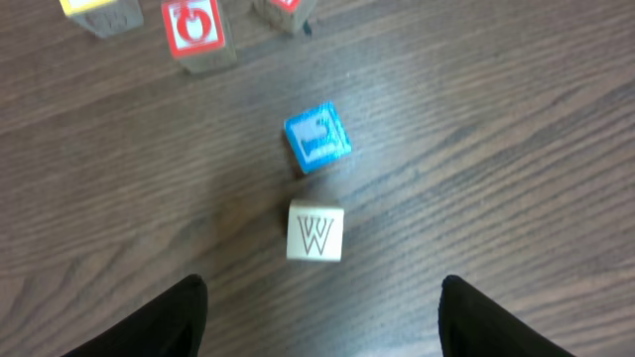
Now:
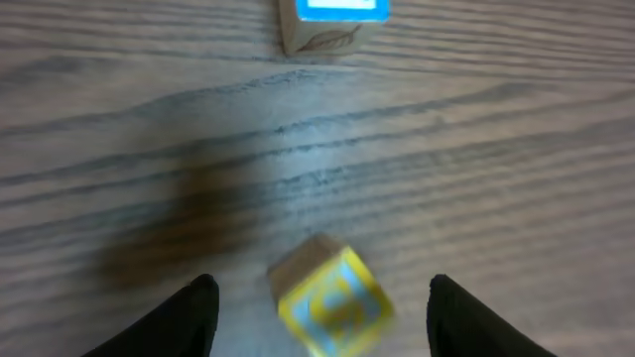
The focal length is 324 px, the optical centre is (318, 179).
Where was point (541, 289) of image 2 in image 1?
[533, 260]
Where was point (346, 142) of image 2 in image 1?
[358, 209]
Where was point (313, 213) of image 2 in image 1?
[351, 257]
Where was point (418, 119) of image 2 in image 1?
[401, 177]
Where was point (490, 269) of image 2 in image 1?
[486, 257]
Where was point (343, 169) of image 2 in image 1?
[361, 225]
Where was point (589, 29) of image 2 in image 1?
[517, 59]
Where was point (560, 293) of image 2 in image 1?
[551, 258]
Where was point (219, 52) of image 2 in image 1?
[270, 185]
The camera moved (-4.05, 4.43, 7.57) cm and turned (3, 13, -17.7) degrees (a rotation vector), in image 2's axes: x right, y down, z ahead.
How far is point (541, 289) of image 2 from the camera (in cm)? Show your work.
Match in image 1: (533, 260)
Lens distortion: small
Corrected for the turn = (533, 260) rotated by (-3, -13, 17.7) degrees = (411, 315)
Parallax in x = 411 - 541 = -130 px
Pixels from centre = 411 - 318 = 93 px
Depth = (focal length * move right - pixels from centre * move ahead) / parallax = (324 * (-4.05) - 93 * 7.57) / (-130) = (-1312.2 - 704.01) / (-130) = -2016.21 / (-130) = 15.5 cm
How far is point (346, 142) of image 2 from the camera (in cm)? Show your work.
Match in image 1: (358, 209)
Lens distortion: small
Corrected for the turn = (358, 209) rotated by (-3, -13, 17.7) degrees = (272, 226)
Parallax in y = 226 - 142 = 84 px
Pixels from centre = 226 - 179 = 47 px
Depth = (focal length * move down - pixels from centre * move ahead) / parallax = (324 * 4.43 - 47 * 7.57) / 84 = (1435.32 - 355.79) / 84 = 1079.53 / 84 = 12.9 cm
